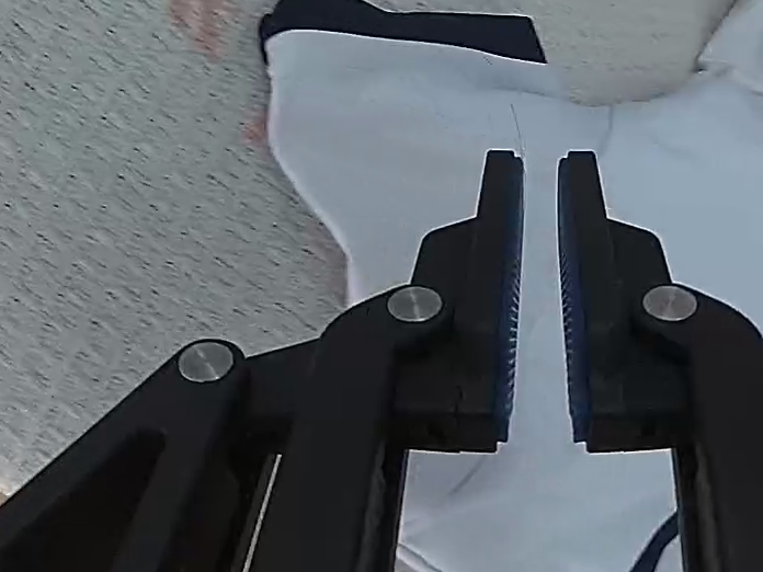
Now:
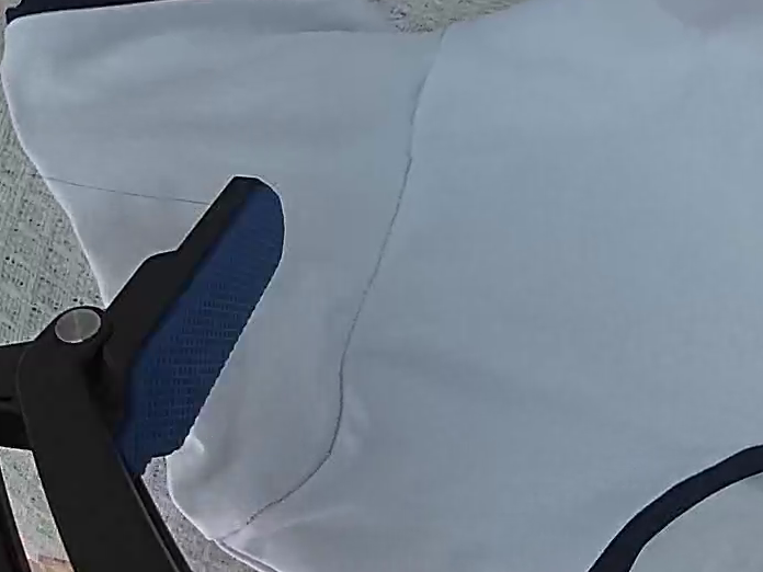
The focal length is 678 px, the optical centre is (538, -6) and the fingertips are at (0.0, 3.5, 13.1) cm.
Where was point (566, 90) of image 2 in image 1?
[692, 173]
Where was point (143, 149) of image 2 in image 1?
[378, 176]
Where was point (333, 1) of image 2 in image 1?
[532, 69]
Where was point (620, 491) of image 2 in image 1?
[658, 499]
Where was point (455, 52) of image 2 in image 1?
[620, 130]
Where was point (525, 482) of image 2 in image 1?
[606, 485]
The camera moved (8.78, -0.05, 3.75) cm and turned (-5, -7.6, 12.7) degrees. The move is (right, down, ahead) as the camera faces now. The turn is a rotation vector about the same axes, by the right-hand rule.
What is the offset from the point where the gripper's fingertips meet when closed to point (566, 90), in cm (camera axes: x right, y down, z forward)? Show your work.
Same point in image 1: (692, 173)
Lens distortion: small
Corrected for the turn = (692, 173) rotated by (5, 7.6, -12.7) degrees = (817, 69)
Shift in x = 817 - 566 = 251 px
Pixels from centre = 817 - 538 = 279 px
Depth = (focal length * move right - pixels from centre * move ahead) / shift = (678 * 8.78 - 279 * 3.75) / 251 = (5952.84 - 1046.25) / 251 = 4906.59 / 251 = 19.5 cm
Right of the camera = (x - centre x) * depth / focal length = (566 - 538) * 19.5 / 678 = 0.8 cm
Down from the camera = (y - centre y) * depth / focal length = (90 - (-6)) * 19.5 / 678 = 2.8 cm
Offset = (right, down, depth) - fingertips = (0.8, 2.8, 19.5) - (0.0, 3.5, 13.1) = (0.8, -0.7, 6.4) cm
Would the fingertips close on that exact spot? no
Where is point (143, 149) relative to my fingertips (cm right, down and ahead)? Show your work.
Same point in image 1: (378, 176)
Lens distortion: too large to triangulate
Depth: about 13.9 cm
Right of the camera: about -9.4 cm
Down from the camera: about 3.7 cm
Offset = (right, down, depth) - fingertips = (-9.4, 3.7, 13.9) - (0.0, 3.5, 13.1) = (-9.4, 0.2, 0.8) cm
Would the fingertips close on that exact spot? no
